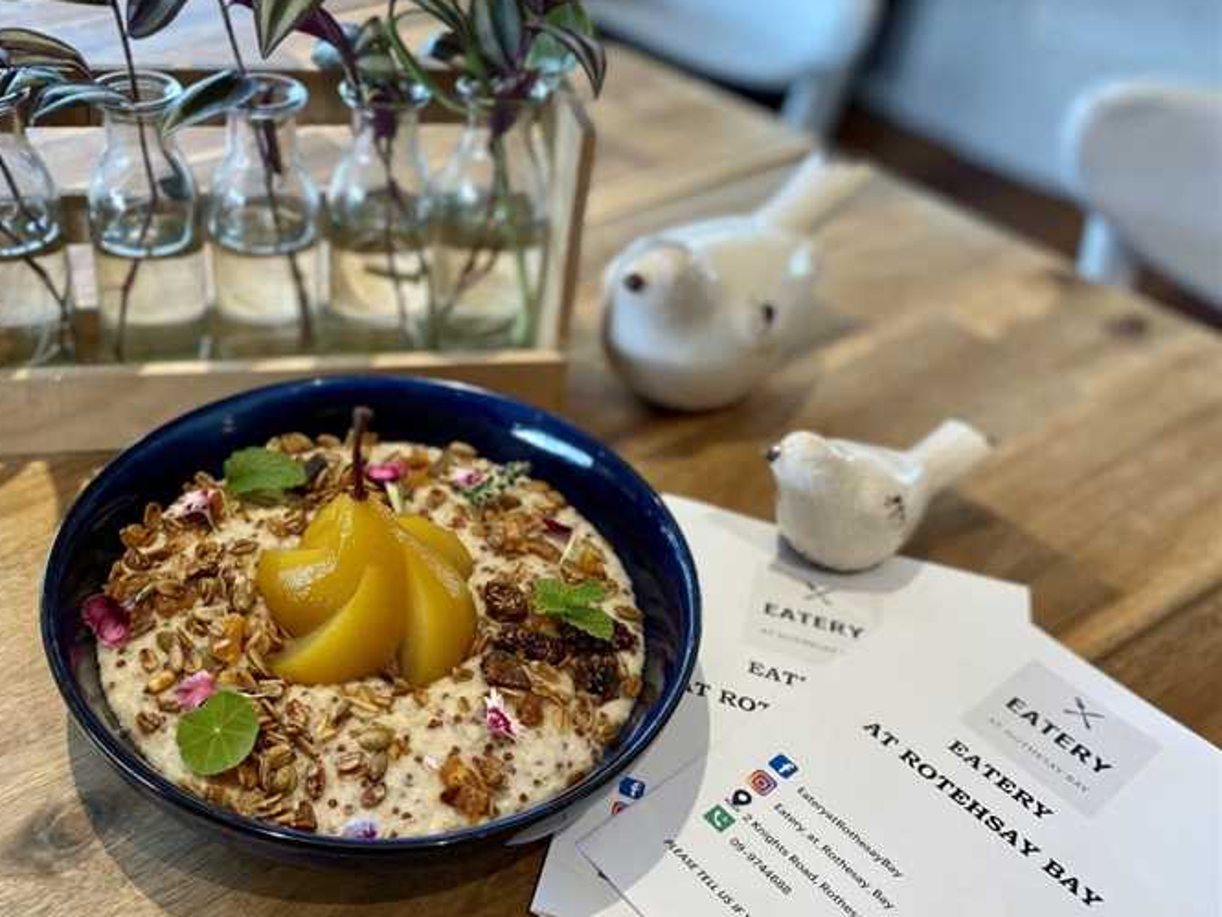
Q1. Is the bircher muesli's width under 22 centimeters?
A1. Yes.

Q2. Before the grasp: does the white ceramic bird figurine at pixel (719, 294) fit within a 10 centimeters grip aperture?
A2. Yes.

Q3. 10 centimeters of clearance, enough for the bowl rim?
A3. No.

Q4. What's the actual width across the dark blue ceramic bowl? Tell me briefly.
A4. Maybe 20 centimeters.

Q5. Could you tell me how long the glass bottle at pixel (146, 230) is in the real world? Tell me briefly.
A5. My estimate is 10 centimeters.

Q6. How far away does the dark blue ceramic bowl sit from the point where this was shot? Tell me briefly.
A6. Looks like 61 centimeters.

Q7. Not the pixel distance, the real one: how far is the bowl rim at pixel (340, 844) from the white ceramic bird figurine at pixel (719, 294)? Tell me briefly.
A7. Close to 27 centimeters.

